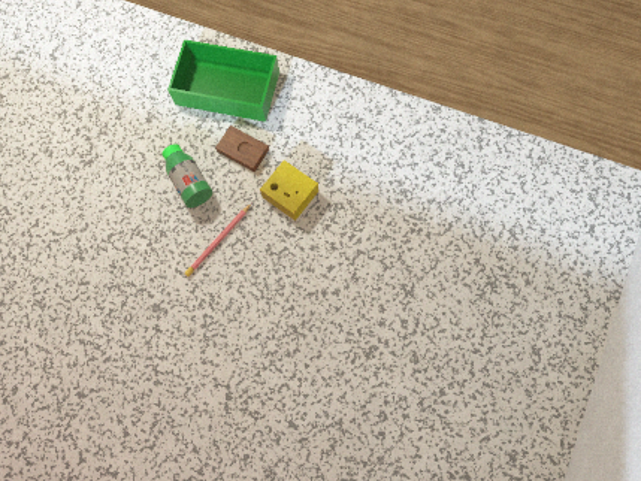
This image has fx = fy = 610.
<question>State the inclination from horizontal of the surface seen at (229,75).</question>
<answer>Around 0°</answer>
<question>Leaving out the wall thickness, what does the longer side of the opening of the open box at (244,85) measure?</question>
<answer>Around 0.143 m</answer>
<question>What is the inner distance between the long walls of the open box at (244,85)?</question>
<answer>Around 0.082 m</answer>
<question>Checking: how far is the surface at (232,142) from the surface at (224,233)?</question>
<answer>Around 0.144 m</answer>
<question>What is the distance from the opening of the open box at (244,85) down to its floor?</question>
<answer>Around 0.042 m</answer>
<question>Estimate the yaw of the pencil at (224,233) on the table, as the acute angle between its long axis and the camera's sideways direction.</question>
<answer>Around 50°</answer>
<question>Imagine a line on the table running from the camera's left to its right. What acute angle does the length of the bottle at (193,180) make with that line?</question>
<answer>Around 59°</answer>
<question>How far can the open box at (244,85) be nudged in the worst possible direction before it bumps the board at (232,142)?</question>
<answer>Around 0.023 m</answer>
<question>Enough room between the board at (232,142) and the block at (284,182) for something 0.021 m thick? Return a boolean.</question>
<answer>True</answer>
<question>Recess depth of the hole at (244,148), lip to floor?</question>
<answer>Around 0.004 m</answer>
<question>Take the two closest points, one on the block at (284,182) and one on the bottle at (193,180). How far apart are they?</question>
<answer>Around 0.072 m</answer>
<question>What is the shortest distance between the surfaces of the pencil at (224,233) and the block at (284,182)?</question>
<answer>Around 0.017 m</answer>
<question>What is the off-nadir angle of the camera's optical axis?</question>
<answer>Around 17°</answer>
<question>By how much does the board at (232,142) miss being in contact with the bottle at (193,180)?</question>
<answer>Around 0.038 m</answer>
